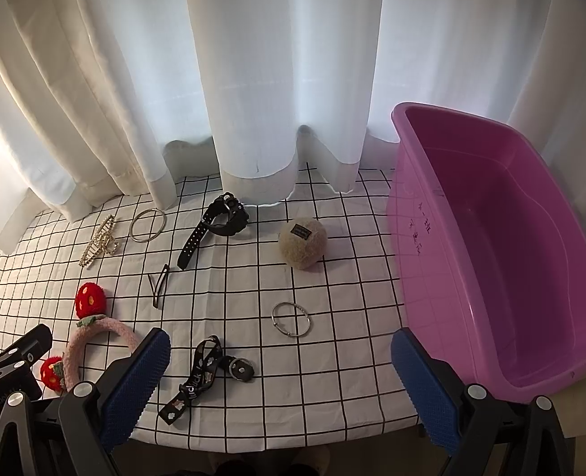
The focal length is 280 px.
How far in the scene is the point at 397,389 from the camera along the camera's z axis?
29.7cm

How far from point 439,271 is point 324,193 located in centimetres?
27.6

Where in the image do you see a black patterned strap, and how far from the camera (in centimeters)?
[199,372], 29.7 centimeters

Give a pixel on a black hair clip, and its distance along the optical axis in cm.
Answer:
[158,285], 38.0 cm

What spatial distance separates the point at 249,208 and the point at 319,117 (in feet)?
0.62

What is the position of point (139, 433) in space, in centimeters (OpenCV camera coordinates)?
(-19.8, 24.9, 25.1)

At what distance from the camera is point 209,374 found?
0.30 m

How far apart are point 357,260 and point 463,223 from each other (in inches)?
8.96

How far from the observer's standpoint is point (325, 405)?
28.8 cm

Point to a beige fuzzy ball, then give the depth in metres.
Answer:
[303, 243], 0.371 metres

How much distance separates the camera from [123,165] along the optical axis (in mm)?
417

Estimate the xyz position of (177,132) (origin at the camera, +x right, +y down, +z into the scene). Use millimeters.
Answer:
(-193, -183, 421)

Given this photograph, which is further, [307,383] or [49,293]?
[49,293]

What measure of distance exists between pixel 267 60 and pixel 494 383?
364 millimetres

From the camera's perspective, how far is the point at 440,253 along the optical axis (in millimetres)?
231

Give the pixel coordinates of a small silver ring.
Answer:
(292, 319)

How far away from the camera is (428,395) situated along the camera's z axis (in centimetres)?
7.4

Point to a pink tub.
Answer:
[504,246]

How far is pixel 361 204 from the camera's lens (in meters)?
0.46

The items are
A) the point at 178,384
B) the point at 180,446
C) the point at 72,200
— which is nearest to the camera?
the point at 180,446

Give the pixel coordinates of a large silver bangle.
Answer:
(148, 225)

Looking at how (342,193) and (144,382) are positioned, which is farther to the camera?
(342,193)

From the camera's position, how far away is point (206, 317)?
352 millimetres
